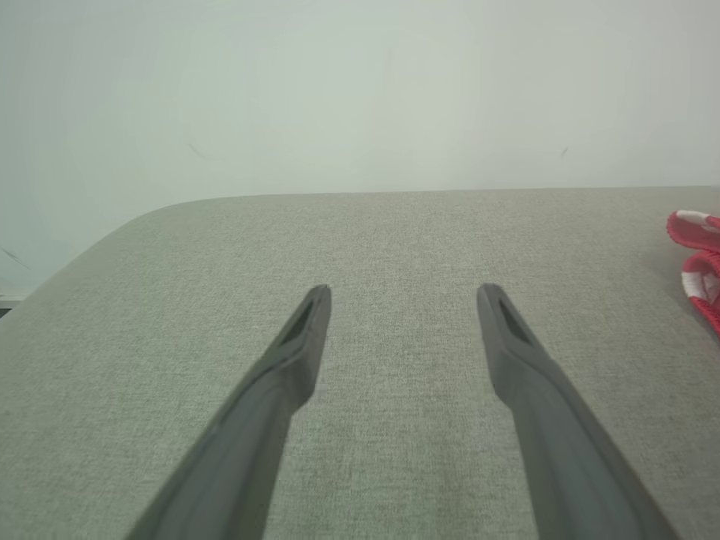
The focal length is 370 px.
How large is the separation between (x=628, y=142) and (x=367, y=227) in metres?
0.490

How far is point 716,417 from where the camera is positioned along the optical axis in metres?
0.159

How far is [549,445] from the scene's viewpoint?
6.2 centimetres

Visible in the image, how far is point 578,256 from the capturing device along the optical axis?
27.4 cm

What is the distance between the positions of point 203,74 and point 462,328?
55.7cm

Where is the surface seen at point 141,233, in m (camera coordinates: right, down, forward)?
(-0.238, -0.039, 0.425)

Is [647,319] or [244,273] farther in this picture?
[244,273]

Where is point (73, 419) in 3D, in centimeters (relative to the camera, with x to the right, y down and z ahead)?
(-16.2, 8.5, 21.5)

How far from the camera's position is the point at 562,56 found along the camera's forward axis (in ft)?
1.635

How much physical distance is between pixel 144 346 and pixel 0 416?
0.085 m

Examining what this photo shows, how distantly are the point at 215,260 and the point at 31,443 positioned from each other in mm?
175

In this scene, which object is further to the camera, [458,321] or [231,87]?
[231,87]

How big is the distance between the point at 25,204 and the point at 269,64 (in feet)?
1.791

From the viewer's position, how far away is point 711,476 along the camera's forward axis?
140 mm

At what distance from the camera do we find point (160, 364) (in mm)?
239

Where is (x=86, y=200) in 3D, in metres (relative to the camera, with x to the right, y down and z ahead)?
(-0.491, -0.125, 0.704)

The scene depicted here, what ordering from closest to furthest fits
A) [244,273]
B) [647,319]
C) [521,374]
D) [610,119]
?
[521,374], [647,319], [244,273], [610,119]

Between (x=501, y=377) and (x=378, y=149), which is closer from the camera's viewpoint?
(x=501, y=377)

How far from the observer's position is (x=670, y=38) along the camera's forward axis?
1.527 feet

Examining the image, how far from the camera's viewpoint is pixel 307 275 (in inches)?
11.58

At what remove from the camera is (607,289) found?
0.239 m

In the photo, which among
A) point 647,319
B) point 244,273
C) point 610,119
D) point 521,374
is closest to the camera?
point 521,374

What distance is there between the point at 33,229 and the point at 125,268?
0.580 metres
